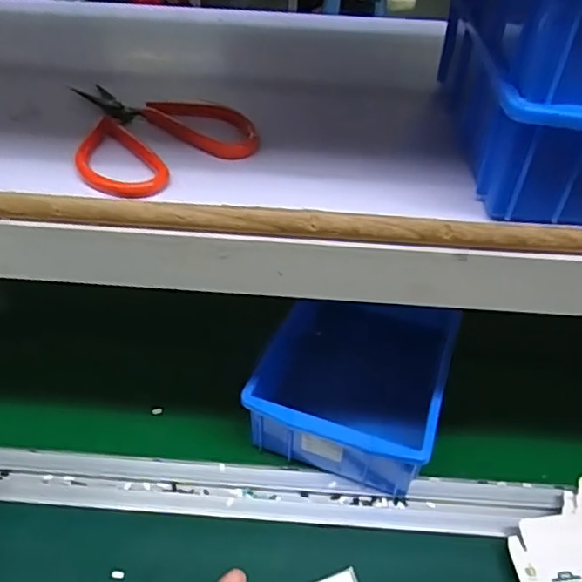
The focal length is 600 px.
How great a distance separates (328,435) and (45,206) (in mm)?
225

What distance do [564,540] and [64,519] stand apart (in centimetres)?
33.0

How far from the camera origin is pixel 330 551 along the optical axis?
399 mm

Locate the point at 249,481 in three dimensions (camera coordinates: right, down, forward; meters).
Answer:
(-0.030, 0.139, 0.441)

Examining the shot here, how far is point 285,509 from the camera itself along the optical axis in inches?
16.56

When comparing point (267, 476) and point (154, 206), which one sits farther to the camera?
point (267, 476)

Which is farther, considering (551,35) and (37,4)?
(37,4)

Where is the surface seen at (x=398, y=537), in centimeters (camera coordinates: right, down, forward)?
(7.2, 16.4, 40.2)

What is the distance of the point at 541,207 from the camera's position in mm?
289

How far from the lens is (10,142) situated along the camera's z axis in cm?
57.4

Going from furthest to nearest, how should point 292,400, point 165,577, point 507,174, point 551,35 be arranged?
1. point 292,400
2. point 165,577
3. point 507,174
4. point 551,35

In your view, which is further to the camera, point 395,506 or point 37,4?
point 37,4

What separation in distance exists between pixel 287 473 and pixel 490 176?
0.861ft

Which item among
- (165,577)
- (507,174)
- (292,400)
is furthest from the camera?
(292,400)

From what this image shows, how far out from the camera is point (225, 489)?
43.7cm

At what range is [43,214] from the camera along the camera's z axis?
305 millimetres

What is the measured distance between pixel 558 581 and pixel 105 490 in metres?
0.305

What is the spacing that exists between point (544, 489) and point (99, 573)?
316 millimetres

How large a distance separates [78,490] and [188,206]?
24.5 centimetres

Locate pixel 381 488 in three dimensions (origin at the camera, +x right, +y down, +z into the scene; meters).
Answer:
(0.066, 0.145, 0.442)

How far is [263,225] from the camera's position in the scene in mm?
299

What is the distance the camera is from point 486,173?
0.975 ft

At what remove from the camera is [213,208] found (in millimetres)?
301
